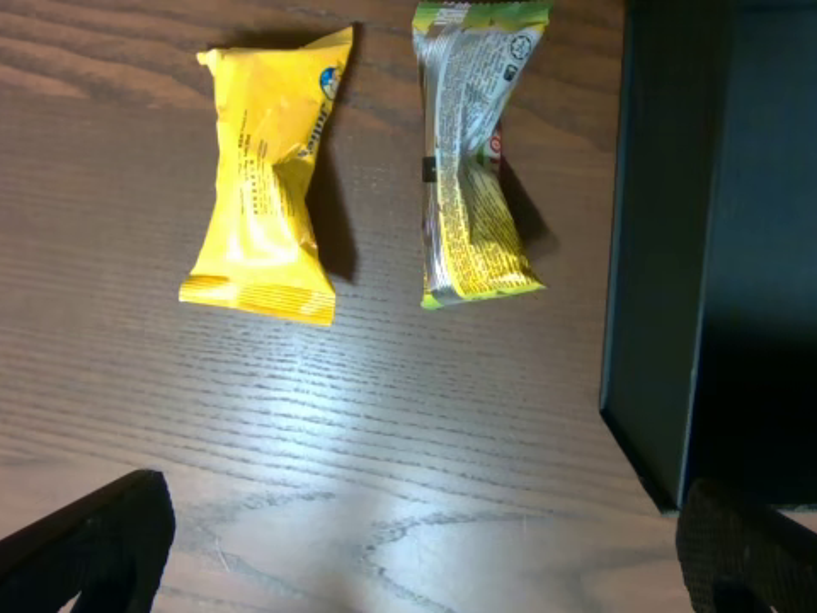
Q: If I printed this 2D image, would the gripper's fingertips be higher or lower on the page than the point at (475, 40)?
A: Lower
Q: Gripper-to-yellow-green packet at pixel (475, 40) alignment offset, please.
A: 0.020 metres right, 0.071 metres up
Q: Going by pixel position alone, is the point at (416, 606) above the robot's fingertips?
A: No
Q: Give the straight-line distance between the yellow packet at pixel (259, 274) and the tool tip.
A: About 0.151 metres
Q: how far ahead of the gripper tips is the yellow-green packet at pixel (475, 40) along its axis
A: About 0.151 metres
